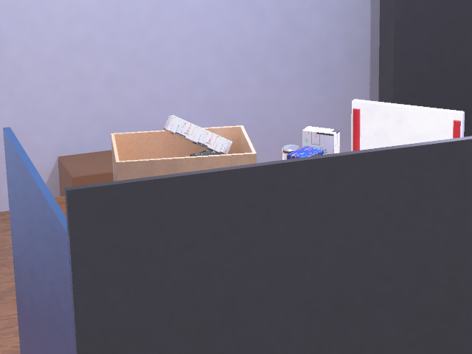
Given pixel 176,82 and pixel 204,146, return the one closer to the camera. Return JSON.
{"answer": "pixel 204,146"}
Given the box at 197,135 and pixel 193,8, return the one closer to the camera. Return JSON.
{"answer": "box at 197,135"}
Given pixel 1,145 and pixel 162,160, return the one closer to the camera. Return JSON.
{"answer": "pixel 162,160"}
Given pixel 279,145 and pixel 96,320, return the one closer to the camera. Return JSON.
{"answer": "pixel 96,320"}
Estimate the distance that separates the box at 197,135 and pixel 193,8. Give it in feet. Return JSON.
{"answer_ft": 8.8}
